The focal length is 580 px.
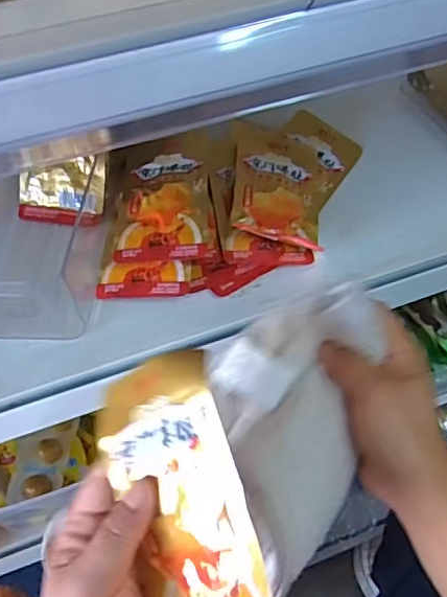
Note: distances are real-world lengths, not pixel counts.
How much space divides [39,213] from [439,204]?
37.4 cm

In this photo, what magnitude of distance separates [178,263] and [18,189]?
0.183 meters

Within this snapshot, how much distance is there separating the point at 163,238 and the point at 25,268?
125 mm

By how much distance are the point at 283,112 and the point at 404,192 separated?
0.500 ft

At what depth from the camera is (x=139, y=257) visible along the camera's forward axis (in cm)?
48.0

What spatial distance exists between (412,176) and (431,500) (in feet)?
1.126

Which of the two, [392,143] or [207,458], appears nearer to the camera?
[207,458]

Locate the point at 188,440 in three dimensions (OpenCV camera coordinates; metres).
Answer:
(-0.017, 0.070, 0.286)

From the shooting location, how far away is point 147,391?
30.9 centimetres

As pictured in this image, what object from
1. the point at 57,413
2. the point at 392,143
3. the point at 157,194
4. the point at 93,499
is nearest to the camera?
the point at 93,499

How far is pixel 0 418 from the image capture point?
17.46 inches

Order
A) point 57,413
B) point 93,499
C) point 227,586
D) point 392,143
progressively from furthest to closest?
point 392,143 > point 57,413 > point 93,499 > point 227,586

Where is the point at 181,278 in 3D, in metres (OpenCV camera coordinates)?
(-0.034, -0.016, 0.473)

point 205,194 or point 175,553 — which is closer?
point 175,553

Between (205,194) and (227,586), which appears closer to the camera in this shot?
(227,586)

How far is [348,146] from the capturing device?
58.2 centimetres

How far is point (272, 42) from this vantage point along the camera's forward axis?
10.83 inches

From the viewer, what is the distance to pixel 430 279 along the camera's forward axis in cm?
50.6

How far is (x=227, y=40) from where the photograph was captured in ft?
0.882

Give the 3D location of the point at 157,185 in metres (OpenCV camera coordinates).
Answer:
(-0.060, -0.102, 0.523)

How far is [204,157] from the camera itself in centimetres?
55.4

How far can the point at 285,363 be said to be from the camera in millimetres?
371

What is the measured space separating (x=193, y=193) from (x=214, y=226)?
35 mm
